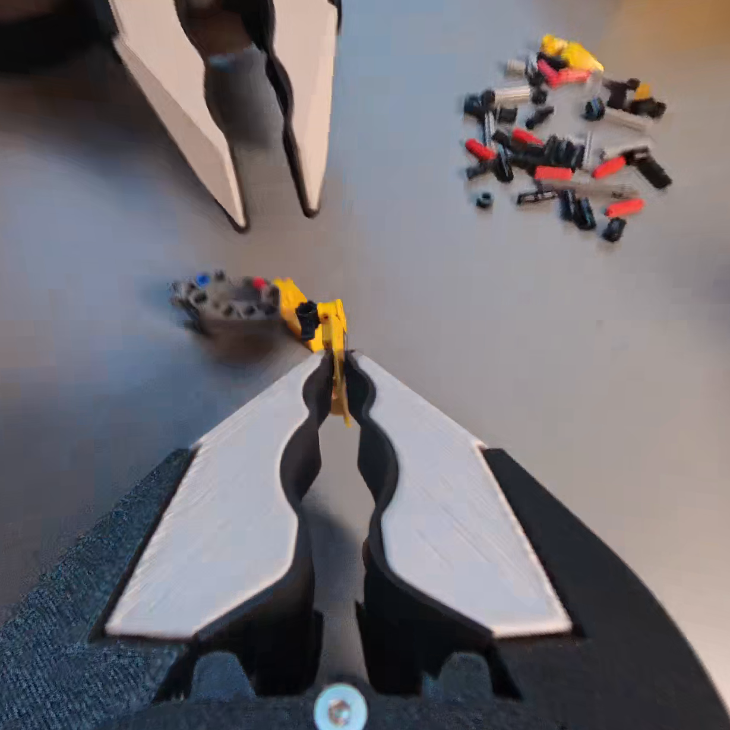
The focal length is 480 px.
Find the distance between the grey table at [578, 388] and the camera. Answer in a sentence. The z-distance from the camera to the grey table at [578, 388] is 18.6 centimetres.
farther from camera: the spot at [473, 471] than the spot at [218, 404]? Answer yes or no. no
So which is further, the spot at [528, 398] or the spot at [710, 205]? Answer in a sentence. Checking the spot at [528, 398] against the spot at [710, 205], the farther from the camera turns out to be the spot at [710, 205].
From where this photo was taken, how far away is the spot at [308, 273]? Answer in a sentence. The depth at the spot at [308, 273] is 20.8 centimetres.
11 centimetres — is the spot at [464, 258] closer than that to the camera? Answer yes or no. no
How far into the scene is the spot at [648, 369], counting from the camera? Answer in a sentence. The spot at [648, 369] has a depth from the camera of 19.0 centimetres.
